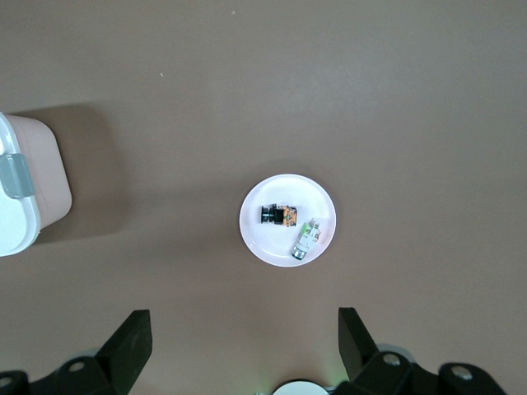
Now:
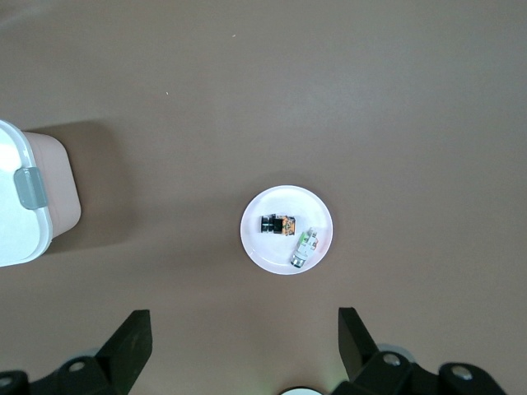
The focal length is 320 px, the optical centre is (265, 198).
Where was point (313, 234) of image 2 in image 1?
[315, 226]
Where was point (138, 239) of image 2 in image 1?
[133, 230]
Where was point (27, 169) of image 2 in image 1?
[11, 156]
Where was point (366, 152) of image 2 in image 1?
[373, 140]
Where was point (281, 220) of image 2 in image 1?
[282, 211]
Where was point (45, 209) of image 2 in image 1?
[32, 198]
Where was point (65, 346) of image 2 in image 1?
[58, 338]
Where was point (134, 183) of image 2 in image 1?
[128, 170]
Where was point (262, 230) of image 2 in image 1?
[262, 220]
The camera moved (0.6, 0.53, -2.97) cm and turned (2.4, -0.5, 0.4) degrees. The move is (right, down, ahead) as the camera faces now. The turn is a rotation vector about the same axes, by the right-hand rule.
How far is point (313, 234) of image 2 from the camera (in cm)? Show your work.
Match in image 1: (315, 226)
Lens distortion: small
Without the rotation = (315, 226) rotated by (-2.4, 0.5, -0.4) degrees = (318, 239)
Disparity in x = 318 - 313 = 5 px, too small to triangulate
Depth ~ 62.8 cm
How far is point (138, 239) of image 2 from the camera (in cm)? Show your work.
Match in image 1: (133, 230)
Lens distortion: small
Without the rotation = (133, 230) rotated by (-2.4, 0.5, -0.4) degrees = (136, 244)
Disparity in y = 244 - 239 = 5 px, too small to triangulate
Depth ~ 66.9 cm
